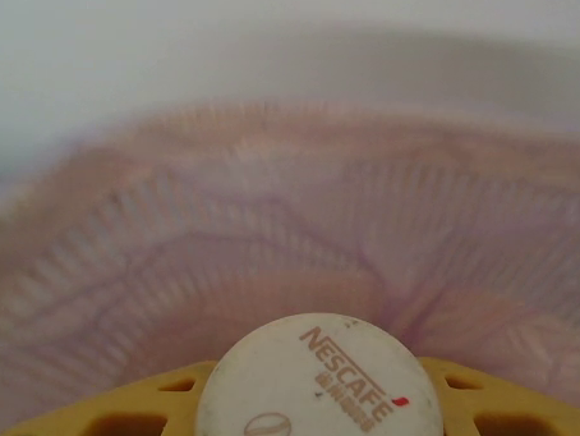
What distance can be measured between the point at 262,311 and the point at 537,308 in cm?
12.8

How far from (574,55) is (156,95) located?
315 mm

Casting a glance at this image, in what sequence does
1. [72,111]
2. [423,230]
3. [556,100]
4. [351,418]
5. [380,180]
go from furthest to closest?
[72,111] > [556,100] > [423,230] > [380,180] > [351,418]

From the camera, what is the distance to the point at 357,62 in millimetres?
352

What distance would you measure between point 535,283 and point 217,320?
0.486ft

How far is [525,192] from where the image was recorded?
0.524ft

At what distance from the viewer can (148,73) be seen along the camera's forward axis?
1.306ft

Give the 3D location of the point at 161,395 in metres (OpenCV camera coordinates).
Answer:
(-0.019, 0.027, 0.077)

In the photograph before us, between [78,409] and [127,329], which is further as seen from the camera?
[127,329]

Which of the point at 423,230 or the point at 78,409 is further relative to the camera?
the point at 423,230

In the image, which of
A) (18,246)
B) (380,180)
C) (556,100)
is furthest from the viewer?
(556,100)

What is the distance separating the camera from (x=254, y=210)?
0.567ft

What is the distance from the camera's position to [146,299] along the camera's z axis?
19.8 cm

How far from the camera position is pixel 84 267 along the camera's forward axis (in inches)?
6.22

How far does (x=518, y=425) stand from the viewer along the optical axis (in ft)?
0.232

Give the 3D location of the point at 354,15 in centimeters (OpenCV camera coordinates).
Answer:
(4.2, -13.1, 31.9)

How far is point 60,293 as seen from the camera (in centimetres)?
15.3

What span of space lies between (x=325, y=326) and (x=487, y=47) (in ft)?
0.998

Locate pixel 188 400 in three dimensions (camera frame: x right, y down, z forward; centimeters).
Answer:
(-1.5, 2.7, 7.6)

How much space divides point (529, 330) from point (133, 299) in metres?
0.176

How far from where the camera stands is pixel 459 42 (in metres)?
0.322

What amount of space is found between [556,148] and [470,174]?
26mm

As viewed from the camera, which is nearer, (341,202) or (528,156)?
(528,156)
